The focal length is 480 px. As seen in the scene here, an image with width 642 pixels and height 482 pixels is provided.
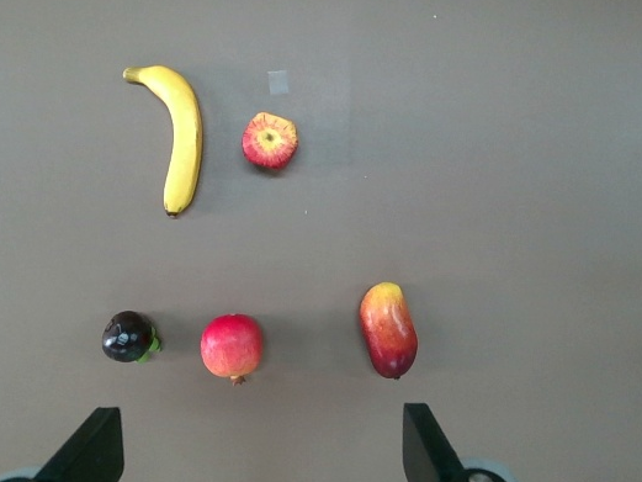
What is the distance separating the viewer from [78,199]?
0.601 meters

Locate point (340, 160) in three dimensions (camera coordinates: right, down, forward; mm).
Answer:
(25, -103, 617)

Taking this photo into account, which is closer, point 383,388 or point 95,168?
point 95,168

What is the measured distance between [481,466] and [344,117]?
509mm

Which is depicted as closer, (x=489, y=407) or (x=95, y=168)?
(x=95, y=168)

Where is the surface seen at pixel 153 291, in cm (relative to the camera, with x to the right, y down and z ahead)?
(-22.1, 6.7, 61.9)

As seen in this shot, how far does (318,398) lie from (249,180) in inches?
12.07

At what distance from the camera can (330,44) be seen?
23.67 inches

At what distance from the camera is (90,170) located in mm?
598

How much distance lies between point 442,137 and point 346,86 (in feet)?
0.459

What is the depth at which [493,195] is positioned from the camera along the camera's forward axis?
0.634m

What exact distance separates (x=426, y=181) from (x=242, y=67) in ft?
0.914

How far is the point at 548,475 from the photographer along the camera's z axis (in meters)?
0.682

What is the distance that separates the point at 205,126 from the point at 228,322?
0.819 feet

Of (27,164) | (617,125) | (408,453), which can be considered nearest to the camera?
(408,453)

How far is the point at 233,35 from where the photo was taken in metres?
0.592

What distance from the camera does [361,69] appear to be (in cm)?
60.7

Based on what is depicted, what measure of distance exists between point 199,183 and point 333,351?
285 millimetres

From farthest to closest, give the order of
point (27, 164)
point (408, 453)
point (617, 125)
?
point (617, 125) > point (27, 164) > point (408, 453)

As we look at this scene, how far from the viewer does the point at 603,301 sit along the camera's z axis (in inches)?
25.95

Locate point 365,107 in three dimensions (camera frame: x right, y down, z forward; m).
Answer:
(0.056, -0.170, 0.612)

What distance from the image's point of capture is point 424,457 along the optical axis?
0.127m

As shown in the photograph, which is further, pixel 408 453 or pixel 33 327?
pixel 33 327
